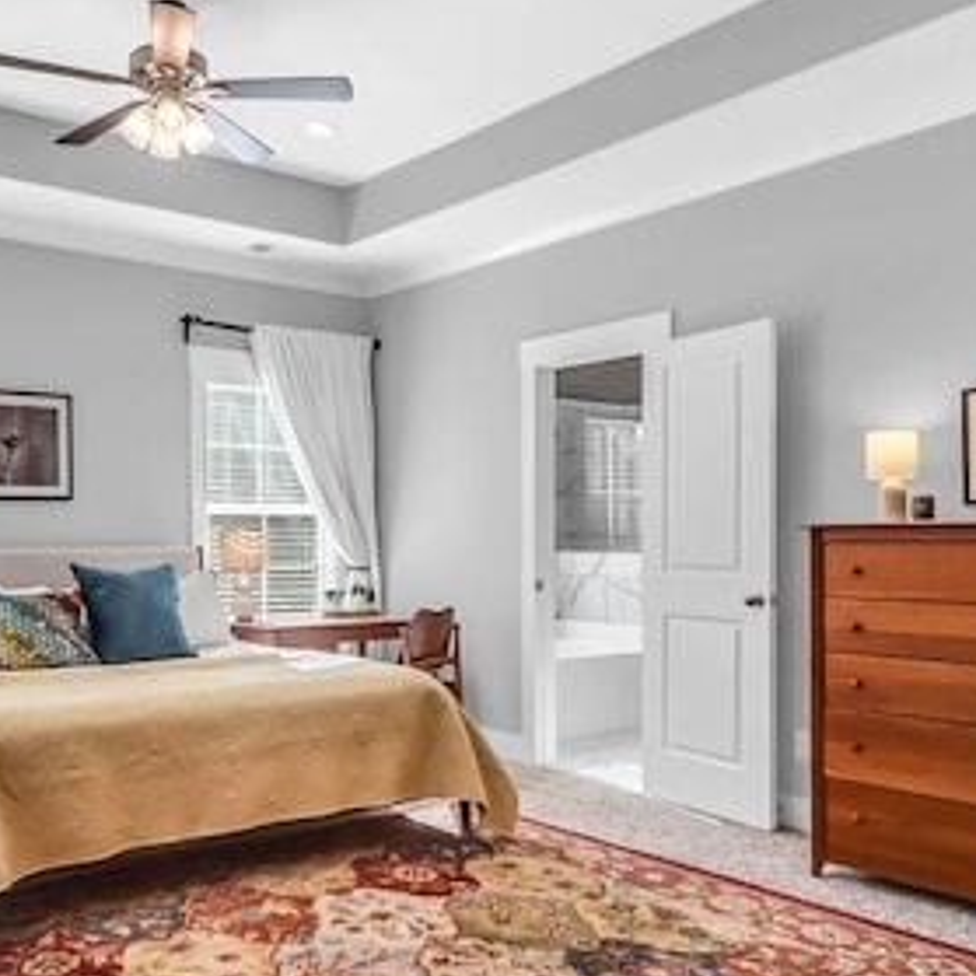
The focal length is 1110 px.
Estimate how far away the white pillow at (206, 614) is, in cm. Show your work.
Edges: (195, 570), (213, 648)
Real size ≈ 37.7 cm
Size in pixels = √((213 - 195)² + (648 - 570)²) = 80 px
Distance = focal length · real size / size in pixels = 1110 · 37.7 / 80 = 523.1 cm
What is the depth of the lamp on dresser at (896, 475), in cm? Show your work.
Edges: (892, 428), (892, 521)
Real size ≈ 31.4 cm
Size in pixels = 521 - 428 = 93 px
Distance = focal length · real size / size in pixels = 1110 · 31.4 / 93 = 374.8 cm
